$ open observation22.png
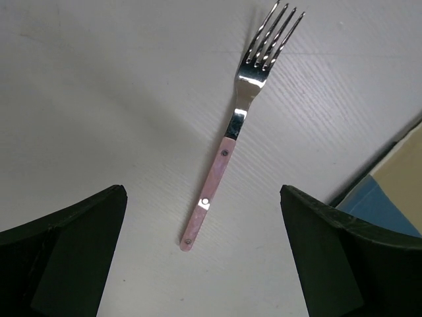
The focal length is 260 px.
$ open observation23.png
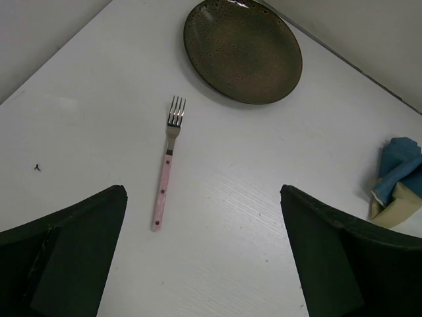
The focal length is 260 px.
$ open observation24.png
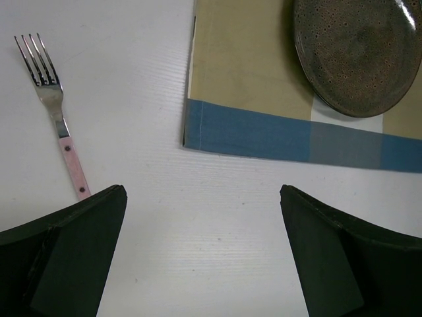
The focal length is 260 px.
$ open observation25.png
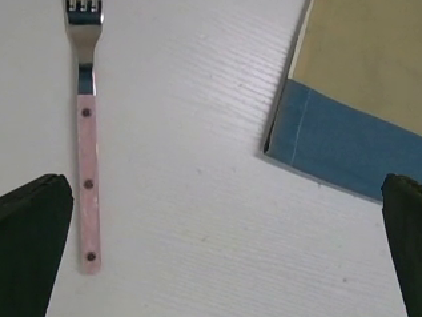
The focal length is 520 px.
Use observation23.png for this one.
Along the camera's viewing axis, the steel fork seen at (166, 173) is 39.5 centimeters out.
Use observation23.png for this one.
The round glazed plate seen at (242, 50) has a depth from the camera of 50.1 centimeters.
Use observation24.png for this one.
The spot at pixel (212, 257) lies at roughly 33.8 centimeters from the camera.
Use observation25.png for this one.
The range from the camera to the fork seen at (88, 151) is 34.3 centimeters.
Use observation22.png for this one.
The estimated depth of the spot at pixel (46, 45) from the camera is 17.2 centimeters.
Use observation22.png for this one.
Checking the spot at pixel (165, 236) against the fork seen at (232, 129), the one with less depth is the fork seen at (232, 129).
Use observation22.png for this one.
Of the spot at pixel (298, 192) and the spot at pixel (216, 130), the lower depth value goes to the spot at pixel (298, 192).
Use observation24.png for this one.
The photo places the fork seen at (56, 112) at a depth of 26.8 centimeters.
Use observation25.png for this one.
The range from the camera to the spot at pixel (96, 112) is 35.1 centimeters.
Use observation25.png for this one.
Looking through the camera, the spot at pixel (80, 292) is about 34.6 centimeters away.
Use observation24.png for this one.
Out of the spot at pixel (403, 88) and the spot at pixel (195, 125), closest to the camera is the spot at pixel (195, 125).
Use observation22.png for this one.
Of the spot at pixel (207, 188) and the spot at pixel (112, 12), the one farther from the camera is the spot at pixel (207, 188).
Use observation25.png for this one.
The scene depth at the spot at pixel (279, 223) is 37.4 centimeters.
